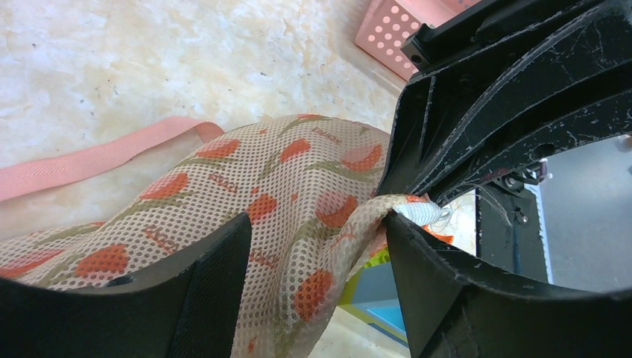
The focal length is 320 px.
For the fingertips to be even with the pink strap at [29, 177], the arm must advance 0.051 meters.
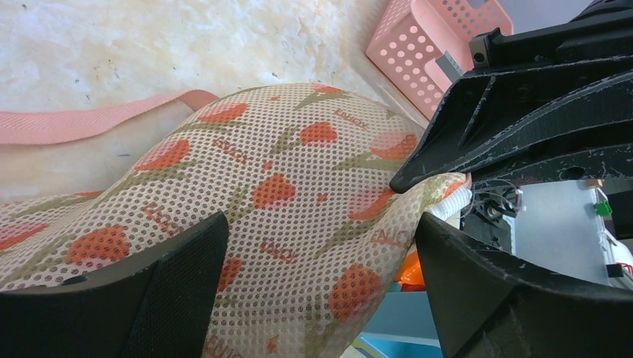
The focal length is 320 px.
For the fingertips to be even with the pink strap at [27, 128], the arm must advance 0.060 meters.
